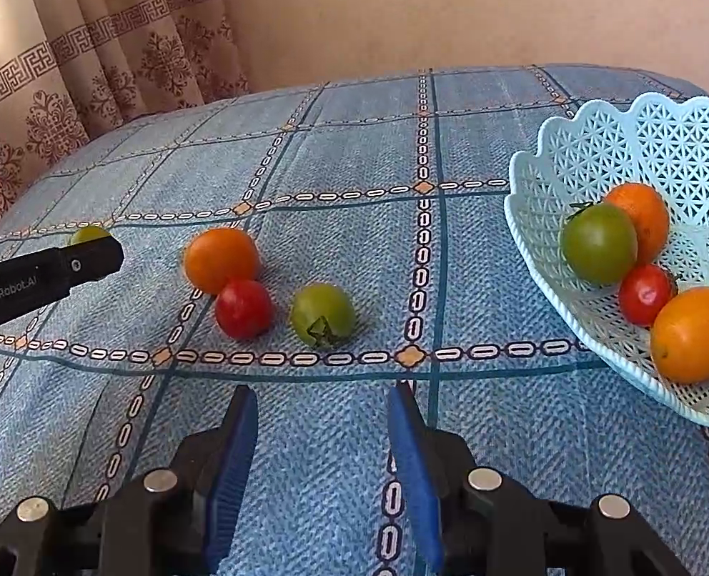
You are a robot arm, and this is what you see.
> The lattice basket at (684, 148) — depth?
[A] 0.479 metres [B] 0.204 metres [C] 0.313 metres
[B] 0.204 metres
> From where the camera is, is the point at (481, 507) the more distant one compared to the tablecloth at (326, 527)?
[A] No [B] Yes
[A] No
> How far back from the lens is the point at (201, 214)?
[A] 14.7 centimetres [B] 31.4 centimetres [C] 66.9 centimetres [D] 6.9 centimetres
[B] 31.4 centimetres
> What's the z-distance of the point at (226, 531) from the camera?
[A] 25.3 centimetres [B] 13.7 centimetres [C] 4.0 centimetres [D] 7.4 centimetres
[D] 7.4 centimetres
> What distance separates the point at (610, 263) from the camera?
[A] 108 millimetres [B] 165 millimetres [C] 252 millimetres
[B] 165 millimetres
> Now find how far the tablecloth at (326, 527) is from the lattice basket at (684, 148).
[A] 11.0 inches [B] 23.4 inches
[A] 11.0 inches
